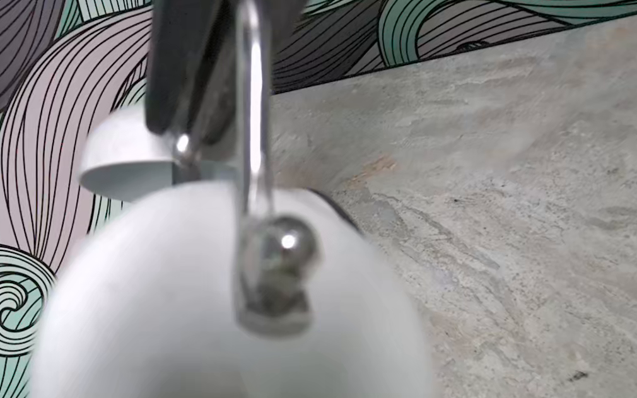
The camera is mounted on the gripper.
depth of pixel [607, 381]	251 mm
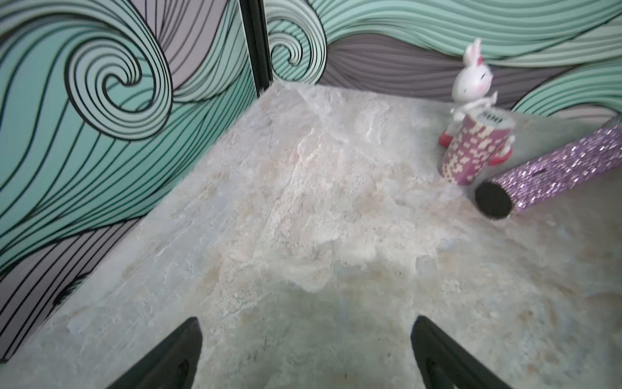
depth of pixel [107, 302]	179 mm
